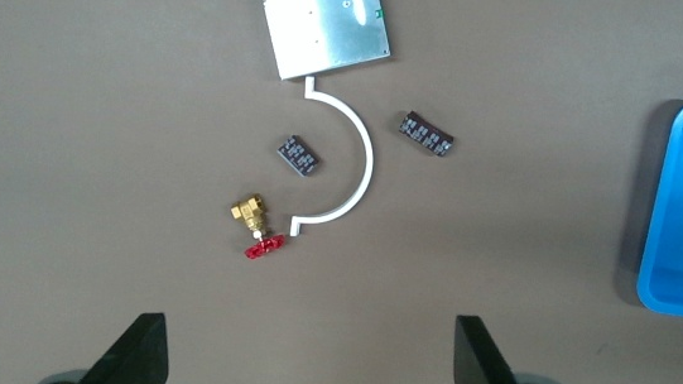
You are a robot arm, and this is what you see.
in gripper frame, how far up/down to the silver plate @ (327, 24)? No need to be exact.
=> Up: 18 cm
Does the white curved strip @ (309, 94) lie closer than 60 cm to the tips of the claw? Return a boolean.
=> True
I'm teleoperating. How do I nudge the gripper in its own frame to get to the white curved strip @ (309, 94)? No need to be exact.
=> Left: 3 cm, up: 10 cm, forward: 43 cm
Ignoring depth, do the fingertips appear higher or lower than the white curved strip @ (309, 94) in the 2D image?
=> Lower
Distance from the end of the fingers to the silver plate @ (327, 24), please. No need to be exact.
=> 45 cm
